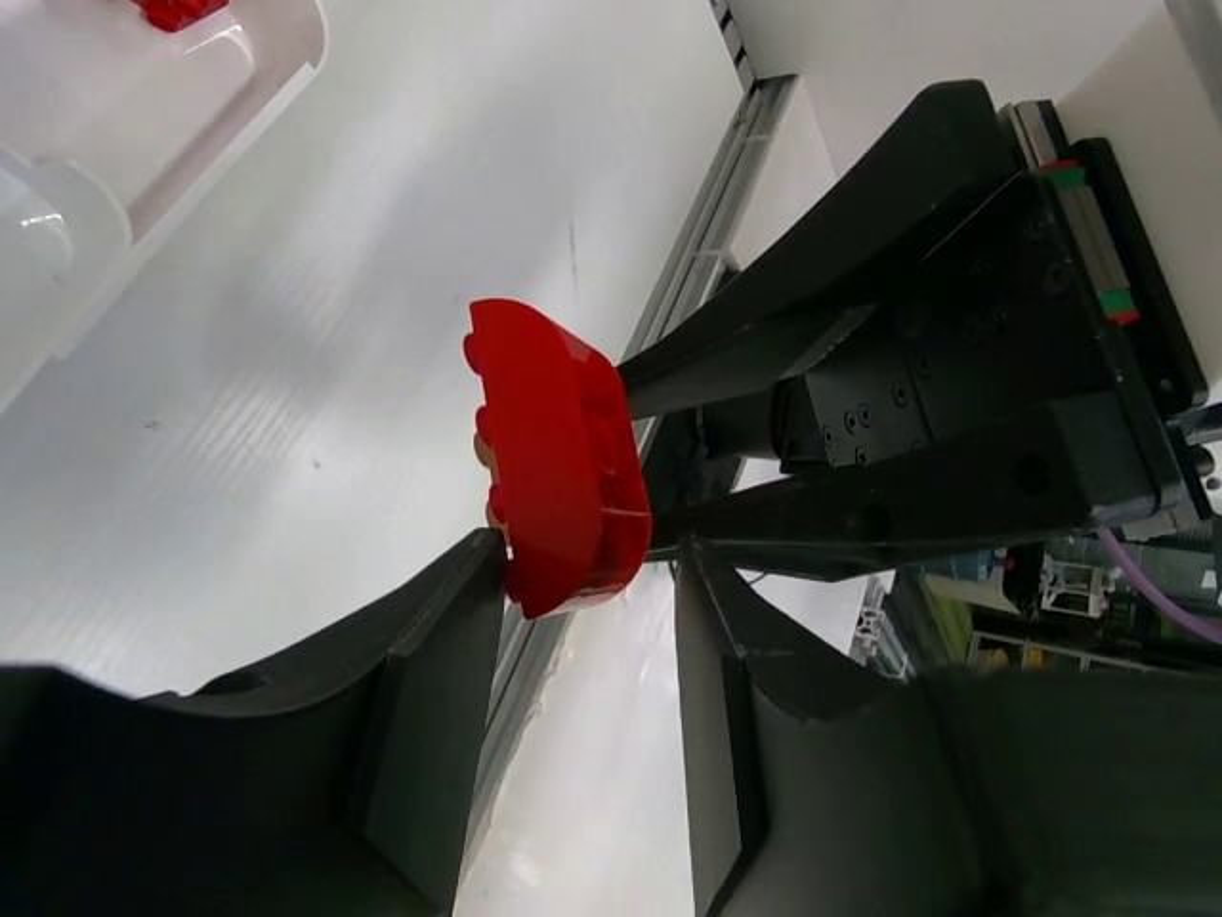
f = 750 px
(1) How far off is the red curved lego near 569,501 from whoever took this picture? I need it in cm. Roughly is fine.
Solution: It's 14 cm away.
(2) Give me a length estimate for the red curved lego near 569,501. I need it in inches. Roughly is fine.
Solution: About 2 in.
